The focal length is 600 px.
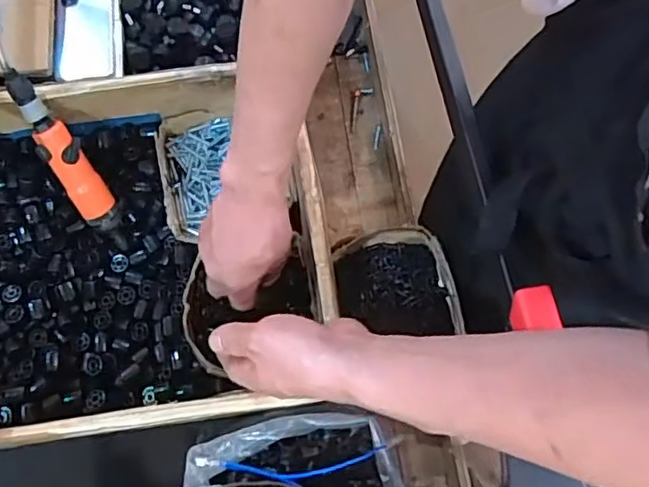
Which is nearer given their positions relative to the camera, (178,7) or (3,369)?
(3,369)

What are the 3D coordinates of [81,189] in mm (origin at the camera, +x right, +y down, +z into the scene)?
(-270, -59, 635)

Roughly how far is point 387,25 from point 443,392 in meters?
0.686

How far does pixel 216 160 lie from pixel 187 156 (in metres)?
0.037

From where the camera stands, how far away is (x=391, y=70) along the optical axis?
1.000 metres

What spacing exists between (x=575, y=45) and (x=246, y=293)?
0.354 m

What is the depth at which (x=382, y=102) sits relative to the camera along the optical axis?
2.710ft

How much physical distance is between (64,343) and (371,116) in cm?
50.5

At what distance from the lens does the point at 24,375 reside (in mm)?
633

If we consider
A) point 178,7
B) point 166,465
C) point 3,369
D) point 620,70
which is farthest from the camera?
point 166,465

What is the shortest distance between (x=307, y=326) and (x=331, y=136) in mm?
424

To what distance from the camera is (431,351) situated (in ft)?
1.438

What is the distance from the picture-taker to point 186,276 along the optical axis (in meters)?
0.675

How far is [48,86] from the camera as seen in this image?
1.935ft

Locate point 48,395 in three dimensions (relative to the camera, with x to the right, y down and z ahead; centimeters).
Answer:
(-29.4, 16.2, 62.7)

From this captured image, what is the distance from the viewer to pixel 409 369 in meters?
0.428

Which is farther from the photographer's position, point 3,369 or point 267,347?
point 3,369

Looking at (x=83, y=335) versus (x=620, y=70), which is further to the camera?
(x=83, y=335)

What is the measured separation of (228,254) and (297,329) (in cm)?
13.1

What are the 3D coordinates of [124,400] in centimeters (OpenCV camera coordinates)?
(-21.6, 16.8, 64.6)

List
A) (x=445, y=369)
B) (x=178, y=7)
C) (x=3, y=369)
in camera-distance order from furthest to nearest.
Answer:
(x=178, y=7) > (x=3, y=369) > (x=445, y=369)

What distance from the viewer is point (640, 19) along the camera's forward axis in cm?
29.7

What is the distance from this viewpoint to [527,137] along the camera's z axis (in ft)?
1.641
